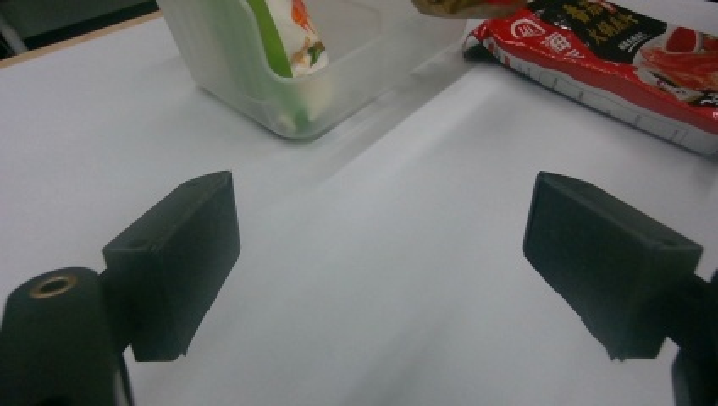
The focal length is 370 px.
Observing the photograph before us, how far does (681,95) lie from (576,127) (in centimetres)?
5.9

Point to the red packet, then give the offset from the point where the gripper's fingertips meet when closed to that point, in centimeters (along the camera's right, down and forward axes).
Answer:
(610, 60), offset (18.3, -10.3, 16.5)

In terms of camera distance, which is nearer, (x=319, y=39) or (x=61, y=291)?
(x=61, y=291)

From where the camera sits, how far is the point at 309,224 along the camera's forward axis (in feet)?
0.658

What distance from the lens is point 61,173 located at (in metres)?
0.226

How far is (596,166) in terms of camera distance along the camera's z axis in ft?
0.767

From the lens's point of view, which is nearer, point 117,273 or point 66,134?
point 117,273

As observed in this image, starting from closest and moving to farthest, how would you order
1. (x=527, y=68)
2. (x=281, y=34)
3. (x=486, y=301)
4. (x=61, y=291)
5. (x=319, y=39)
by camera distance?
(x=61, y=291), (x=486, y=301), (x=281, y=34), (x=319, y=39), (x=527, y=68)

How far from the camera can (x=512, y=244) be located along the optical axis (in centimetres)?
19.3

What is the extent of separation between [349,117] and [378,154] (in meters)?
0.045

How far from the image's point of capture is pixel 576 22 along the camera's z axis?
0.296 meters

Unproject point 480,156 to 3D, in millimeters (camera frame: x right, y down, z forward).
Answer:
(79, -31, 240)

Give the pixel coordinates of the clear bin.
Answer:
(254,60)

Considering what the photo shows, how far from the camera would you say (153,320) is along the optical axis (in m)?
0.067

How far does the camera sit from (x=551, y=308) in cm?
16.8

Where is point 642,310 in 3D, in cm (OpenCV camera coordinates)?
(4.9, 1.8, 6.2)

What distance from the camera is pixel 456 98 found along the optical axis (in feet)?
0.935

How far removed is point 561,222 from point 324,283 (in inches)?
4.78

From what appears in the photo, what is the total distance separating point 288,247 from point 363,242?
0.039 metres
